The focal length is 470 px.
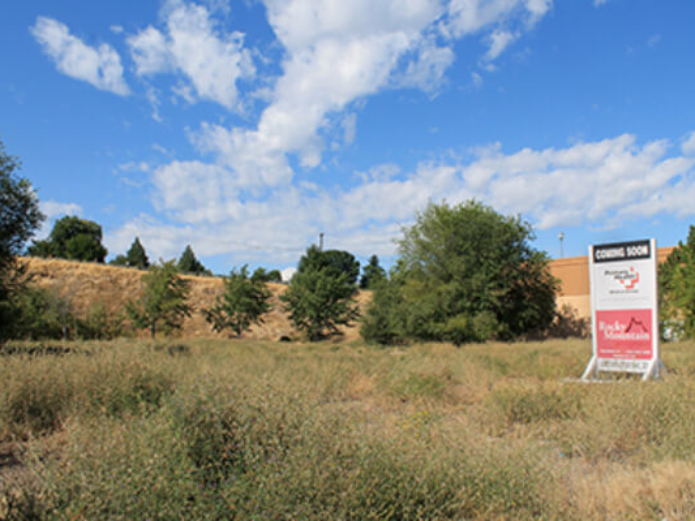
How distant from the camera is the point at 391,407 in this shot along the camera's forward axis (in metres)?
8.26

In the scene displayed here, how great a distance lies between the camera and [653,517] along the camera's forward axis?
357 cm

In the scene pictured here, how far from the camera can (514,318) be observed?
33.8 metres

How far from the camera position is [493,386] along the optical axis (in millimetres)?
9989

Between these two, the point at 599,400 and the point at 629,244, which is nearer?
the point at 599,400

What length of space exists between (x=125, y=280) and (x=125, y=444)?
55.1 meters

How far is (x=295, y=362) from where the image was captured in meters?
15.0

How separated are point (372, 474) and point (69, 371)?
5.81 meters

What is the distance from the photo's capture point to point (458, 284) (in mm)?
31428

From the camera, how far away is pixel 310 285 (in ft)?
148

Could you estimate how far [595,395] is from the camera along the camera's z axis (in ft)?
24.3

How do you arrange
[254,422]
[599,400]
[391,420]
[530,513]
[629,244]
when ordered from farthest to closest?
[629,244], [599,400], [391,420], [254,422], [530,513]

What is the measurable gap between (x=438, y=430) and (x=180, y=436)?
2.42m

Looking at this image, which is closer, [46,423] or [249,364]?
[46,423]

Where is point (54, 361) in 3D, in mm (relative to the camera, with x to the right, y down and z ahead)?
(-4784, 1653, 7734)

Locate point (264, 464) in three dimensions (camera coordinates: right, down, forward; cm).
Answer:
(-57, 139, 320)

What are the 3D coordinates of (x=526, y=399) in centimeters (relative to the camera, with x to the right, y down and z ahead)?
(287, 223, 747)

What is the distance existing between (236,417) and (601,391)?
618 cm

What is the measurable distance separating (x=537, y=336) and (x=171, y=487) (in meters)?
38.5

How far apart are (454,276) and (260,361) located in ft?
67.9

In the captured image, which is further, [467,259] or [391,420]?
[467,259]

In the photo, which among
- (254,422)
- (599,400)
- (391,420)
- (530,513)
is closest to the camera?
(530,513)

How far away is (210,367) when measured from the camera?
26.3ft
